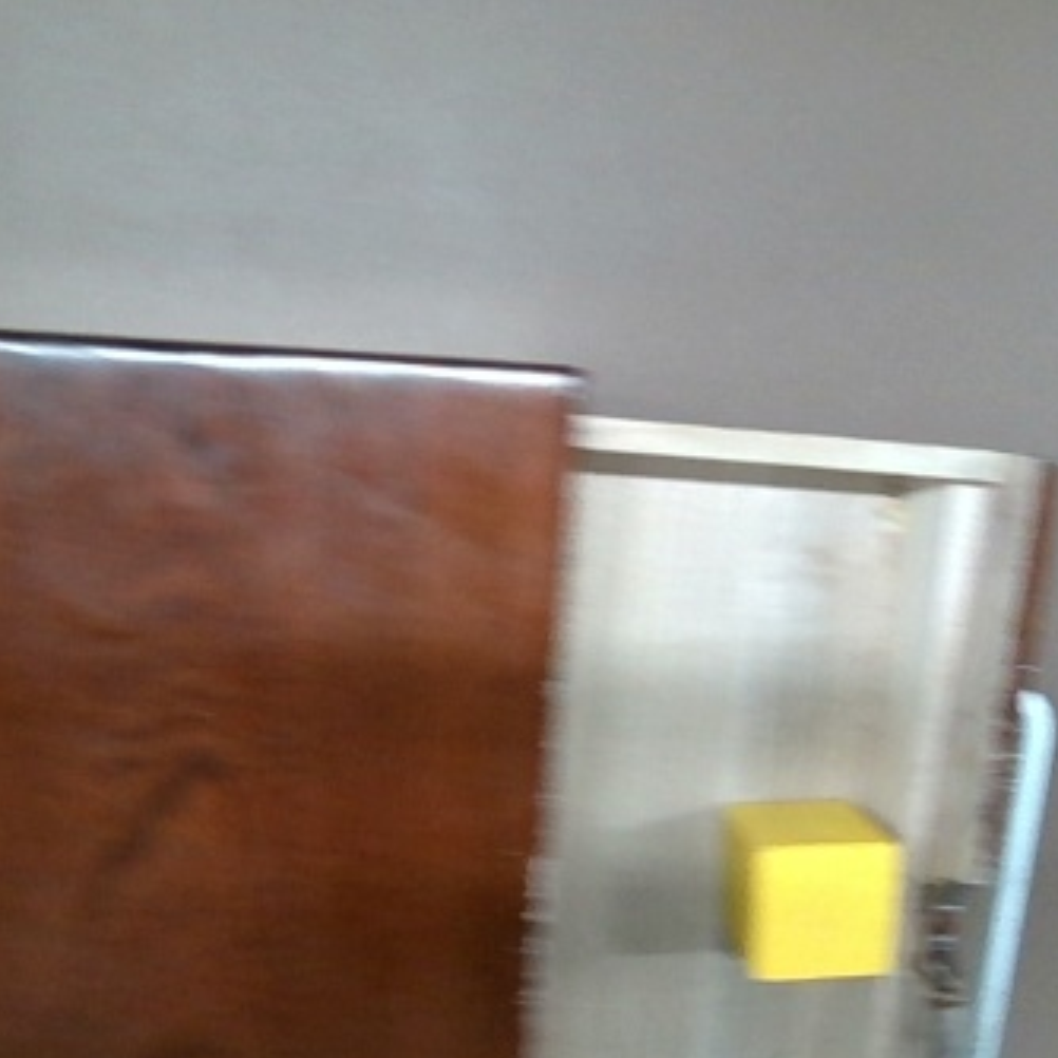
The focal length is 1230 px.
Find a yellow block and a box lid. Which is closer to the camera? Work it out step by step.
Yellow block: at (812, 885), depth ≈ 42.1 cm
Box lid: at (83, 847), depth ≈ 35.1 cm
Compare the depths: 35.1 < 42.1
Closer: box lid
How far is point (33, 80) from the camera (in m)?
0.497
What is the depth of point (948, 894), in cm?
41.1
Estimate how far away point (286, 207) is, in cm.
51.4
